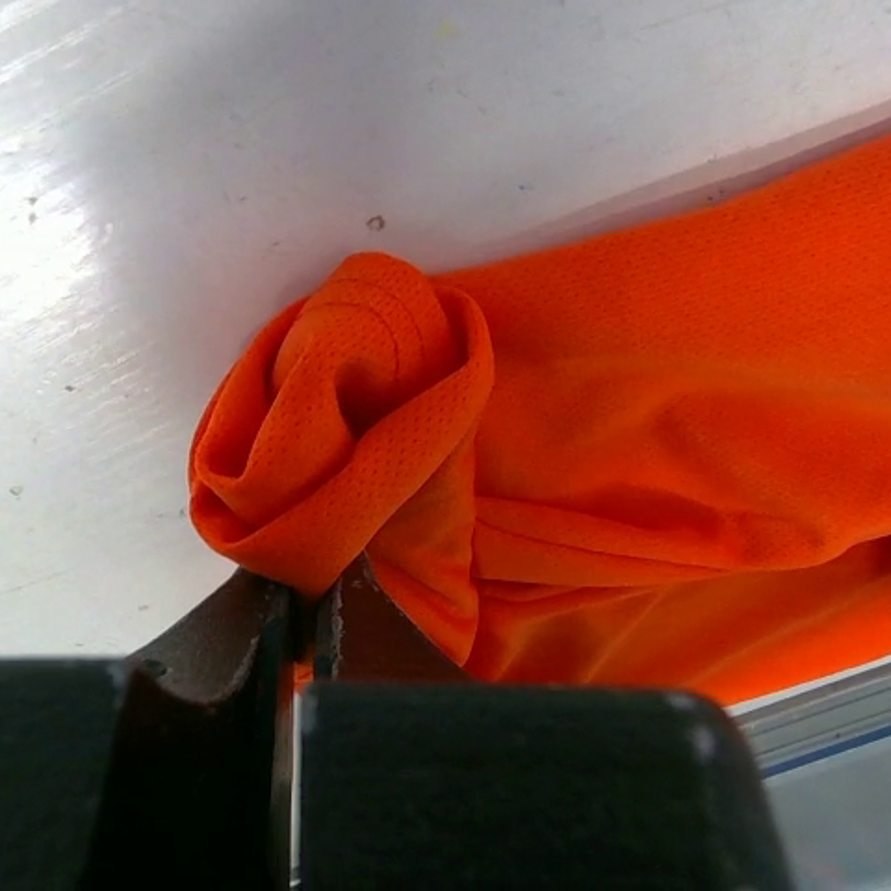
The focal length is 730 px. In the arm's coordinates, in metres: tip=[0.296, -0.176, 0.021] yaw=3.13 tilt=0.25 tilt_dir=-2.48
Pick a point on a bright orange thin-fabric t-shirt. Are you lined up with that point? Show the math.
Bright orange thin-fabric t-shirt: pixel (637, 455)
Where the gripper would land: (309, 486)
Error right in the image ≈ 0.072 m
Error up in the image ≈ 0.005 m
Image right, in the arm's axes = (cos(yaw), sin(yaw)) = (cos(3.13), sin(3.13)) = (-1.000, 0.012)
Image up, in the arm's axes = (-sin(yaw), cos(yaw)) = (-0.012, -1.000)
Move = error right × image right + error up × image up = 0.072 × (-1.000, 0.012) + 0.005 × (-0.012, -1.000) = (-0.072, -0.004) m
New position = tip + move = (0.296, -0.176) + (-0.072, -0.004) = (0.224, -0.180) m
Distance to move = √((-0.072)² + (-0.004)²) = 0.072 m
Lined up (within 0.02 m)? 0.072 ≥ 0.02, so no
